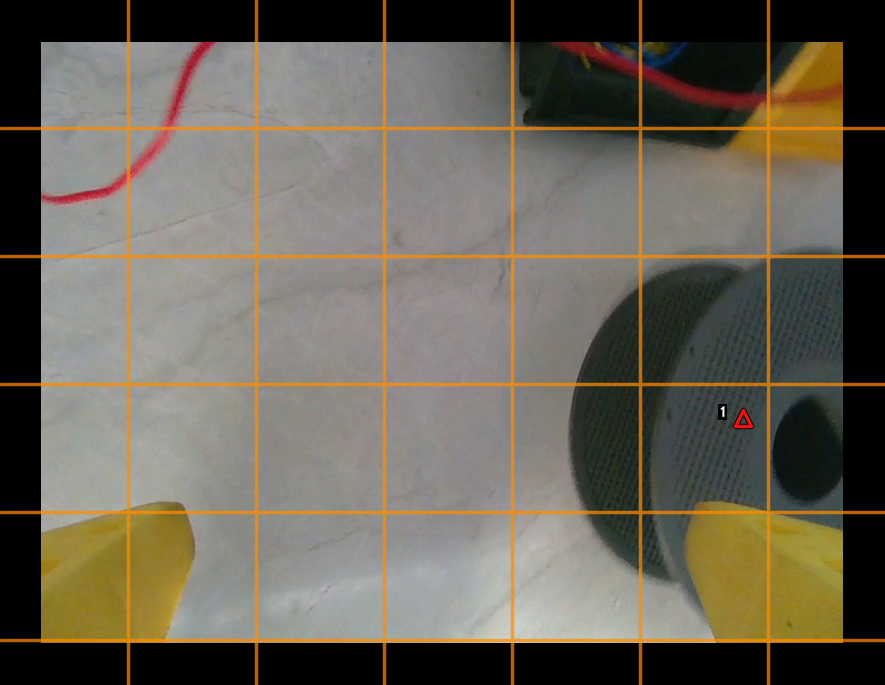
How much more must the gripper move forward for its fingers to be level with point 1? I'd say 11.8 centimetres.
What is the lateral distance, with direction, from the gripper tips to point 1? From here, 14.1 centimetres right.
